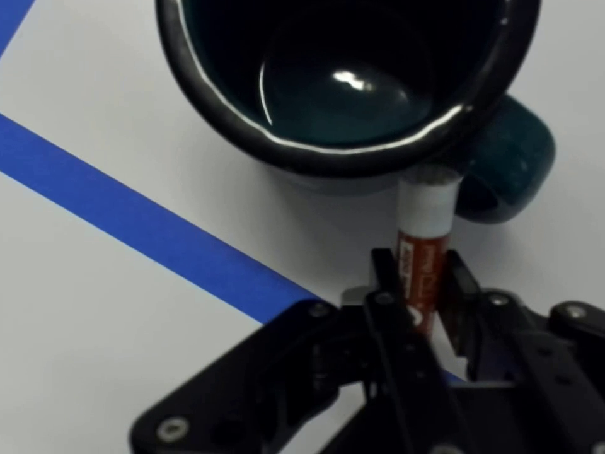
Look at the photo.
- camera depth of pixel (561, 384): 8 centimetres
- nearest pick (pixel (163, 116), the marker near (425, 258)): the marker near (425, 258)
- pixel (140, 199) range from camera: 22 centimetres
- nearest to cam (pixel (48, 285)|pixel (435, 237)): pixel (435, 237)
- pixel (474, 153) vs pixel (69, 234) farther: pixel (69, 234)
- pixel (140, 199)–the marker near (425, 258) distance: 14 centimetres
